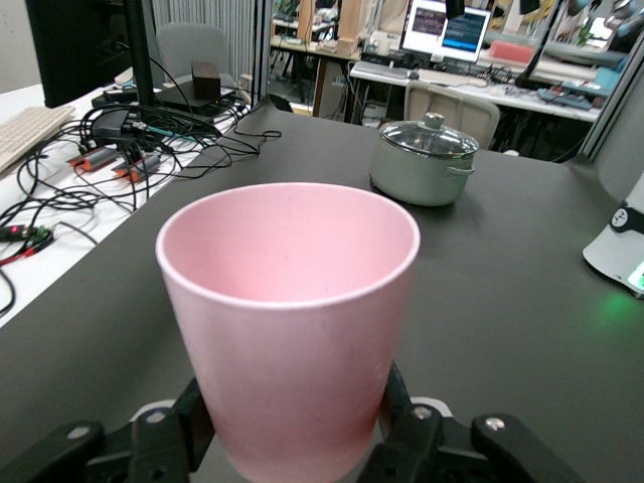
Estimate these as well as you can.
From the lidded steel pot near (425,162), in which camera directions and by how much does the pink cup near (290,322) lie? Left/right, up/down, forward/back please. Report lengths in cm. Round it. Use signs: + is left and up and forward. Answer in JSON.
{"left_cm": 23, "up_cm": -20, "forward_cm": -77}

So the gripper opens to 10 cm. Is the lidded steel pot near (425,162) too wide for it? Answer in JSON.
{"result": true}

